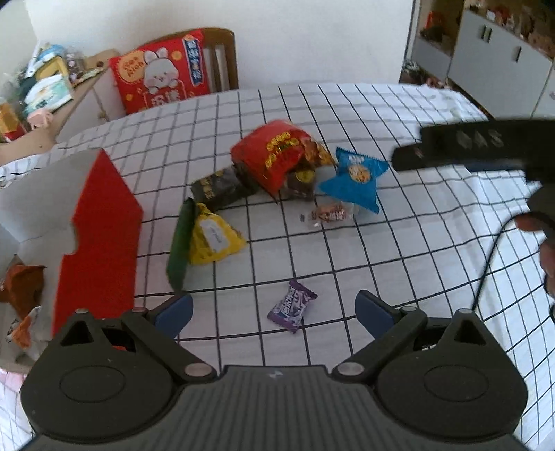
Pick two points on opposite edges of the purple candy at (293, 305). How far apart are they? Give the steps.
Actual span ≈ 4.1 cm
Edge pixels: (280, 326), (306, 287)
Span in the image = √((306 − 280)² + (326 − 287)²) = 47 px
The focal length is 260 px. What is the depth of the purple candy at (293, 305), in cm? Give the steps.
Depth = focal length × actual span ÷ span in the image = 260 × 4.1 ÷ 47 = 22.7 cm
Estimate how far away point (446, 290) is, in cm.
22.1
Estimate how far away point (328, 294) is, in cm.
23.1
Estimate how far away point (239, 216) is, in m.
0.282
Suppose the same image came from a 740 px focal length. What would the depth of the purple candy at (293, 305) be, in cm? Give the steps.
Depth = focal length × actual span ÷ span in the image = 740 × 4.1 ÷ 47 = 64.6 cm
